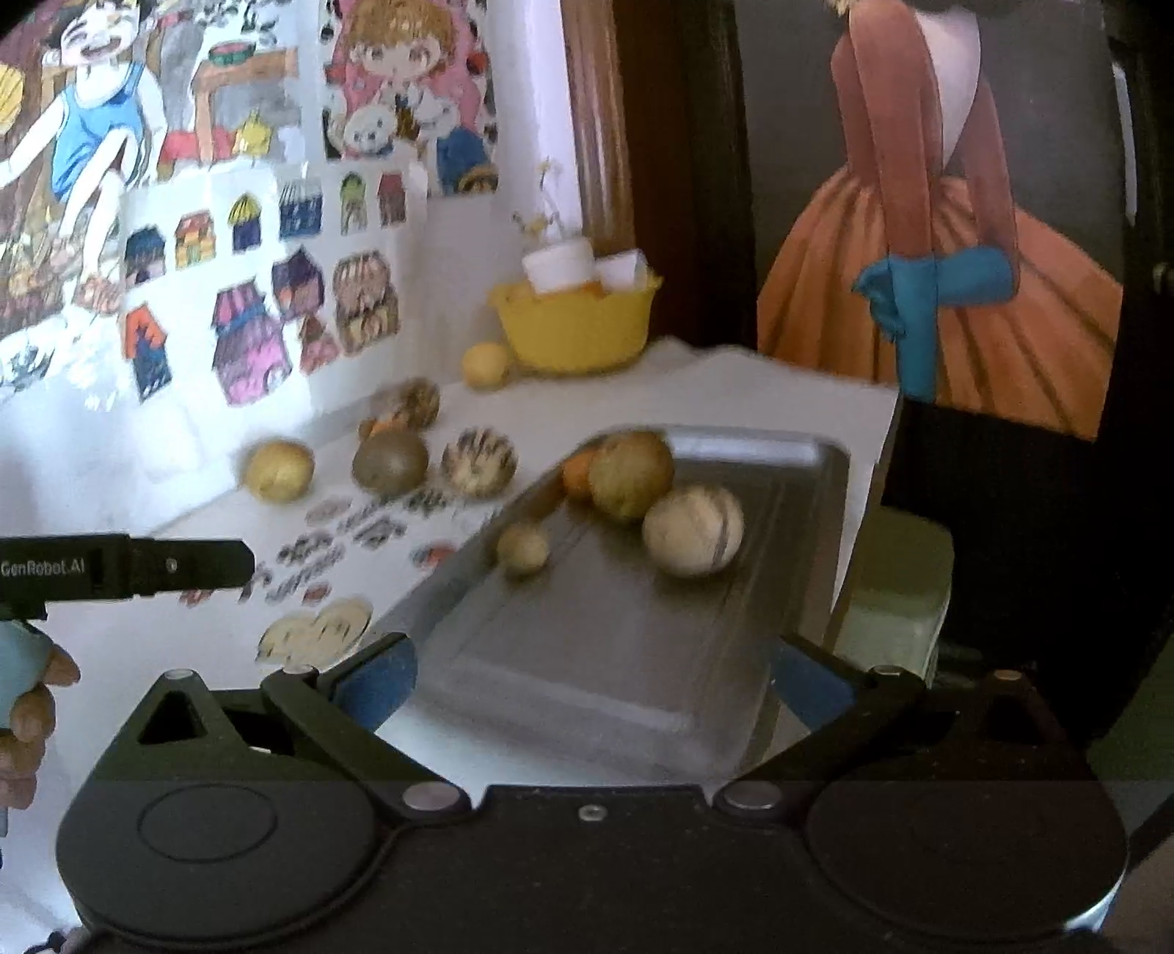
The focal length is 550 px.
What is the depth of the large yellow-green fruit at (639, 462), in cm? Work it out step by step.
True span ≈ 5.9 cm
Opposite edges: (597, 507), (663, 439)
Apparent span = sqrt((663 - 597)^2 + (507 - 439)^2) = 95 px
Depth = focal length * true span / apparent span = 550 * 5.9 / 95 = 34.2 cm
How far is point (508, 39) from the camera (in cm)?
54.4
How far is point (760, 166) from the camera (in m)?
0.697
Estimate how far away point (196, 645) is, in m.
0.265
